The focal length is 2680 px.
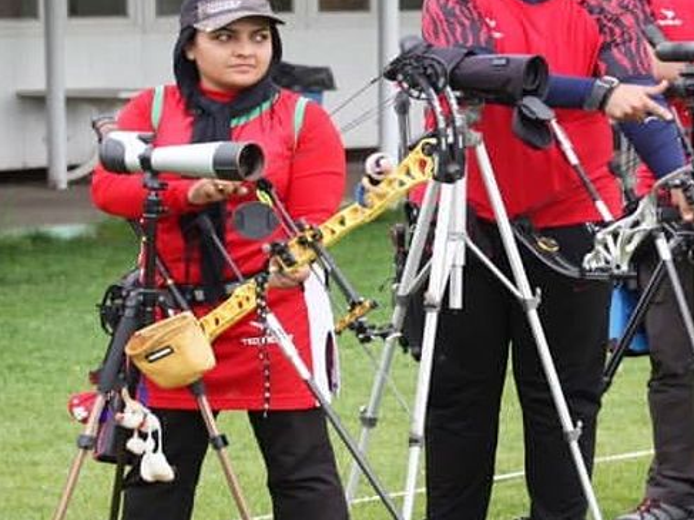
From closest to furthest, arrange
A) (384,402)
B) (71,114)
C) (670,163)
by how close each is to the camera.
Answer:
(670,163)
(384,402)
(71,114)

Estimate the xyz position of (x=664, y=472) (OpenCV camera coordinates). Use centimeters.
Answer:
(98, 66, 824)

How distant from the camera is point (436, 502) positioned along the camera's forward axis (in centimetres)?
760

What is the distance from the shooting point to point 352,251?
1669 centimetres

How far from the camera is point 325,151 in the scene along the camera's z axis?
22.0ft

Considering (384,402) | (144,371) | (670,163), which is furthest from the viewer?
(384,402)

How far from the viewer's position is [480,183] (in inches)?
293

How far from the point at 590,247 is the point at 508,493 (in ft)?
5.85

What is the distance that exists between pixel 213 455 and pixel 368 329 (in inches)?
111

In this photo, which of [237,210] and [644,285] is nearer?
[237,210]

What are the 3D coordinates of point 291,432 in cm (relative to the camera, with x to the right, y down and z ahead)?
(-14, 43, 670)

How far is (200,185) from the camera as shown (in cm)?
640

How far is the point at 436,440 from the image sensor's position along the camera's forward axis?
7513mm

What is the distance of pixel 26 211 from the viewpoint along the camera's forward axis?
18.4 meters

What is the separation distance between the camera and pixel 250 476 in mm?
9371

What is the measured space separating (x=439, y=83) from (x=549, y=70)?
379mm

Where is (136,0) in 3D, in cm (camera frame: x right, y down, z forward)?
(-168, -206, 2134)

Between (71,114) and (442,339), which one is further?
(71,114)

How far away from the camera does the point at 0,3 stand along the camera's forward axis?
67.1ft

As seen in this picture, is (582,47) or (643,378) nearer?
(582,47)

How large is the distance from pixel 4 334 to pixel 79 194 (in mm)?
6657

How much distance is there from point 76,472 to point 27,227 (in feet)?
36.4

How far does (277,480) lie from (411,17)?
1648 cm
